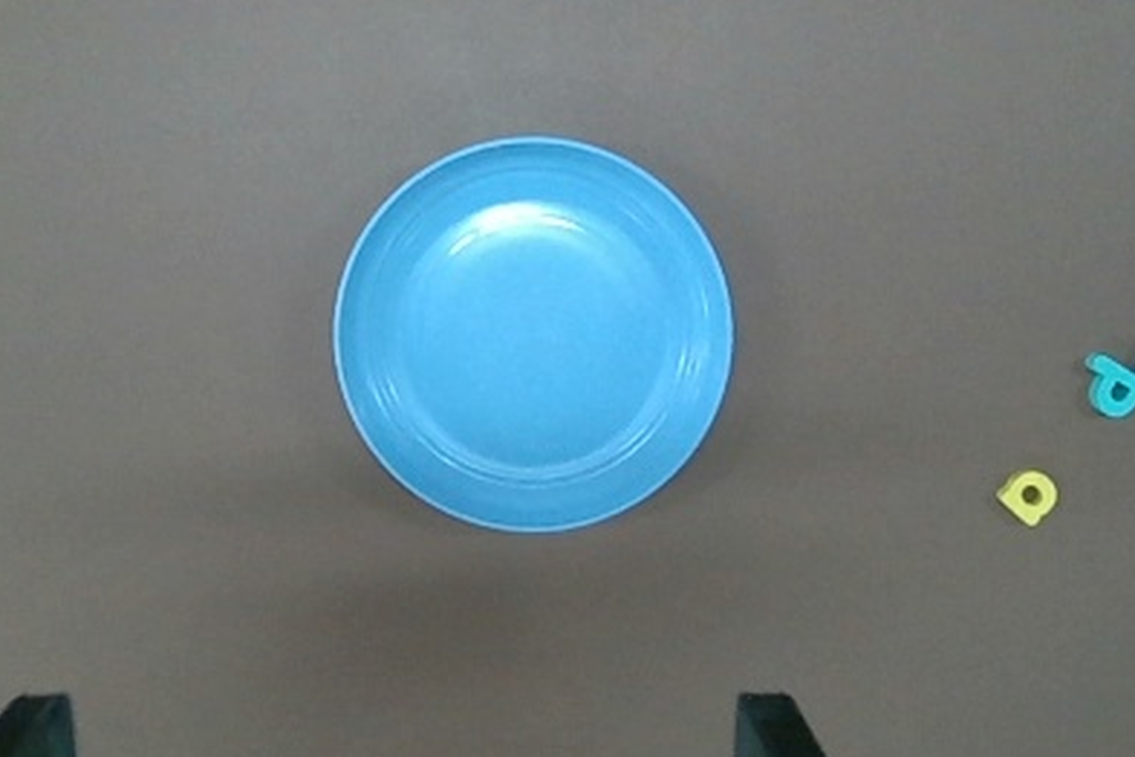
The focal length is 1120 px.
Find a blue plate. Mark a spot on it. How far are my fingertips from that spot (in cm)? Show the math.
Where the fingertips would meet: at (409, 719), depth ≈ 16.4 cm
Blue plate: at (532, 304), depth ≈ 57.3 cm
Forward = object depth - fingertip depth = 57.3 - 16.4 = 40.9 cm
Right of the fingertips ≈ 3.7 cm
Down from the fingertips ≈ -5.8 cm
Straight-line distance = sqrt(forward^2 + right^2 + down^2) = sqrt(40.9^2 + 3.7^2 + (-5.8)^2) = 41.5 cm
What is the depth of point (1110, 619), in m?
0.586
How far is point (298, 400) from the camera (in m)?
0.585
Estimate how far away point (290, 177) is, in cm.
57.7
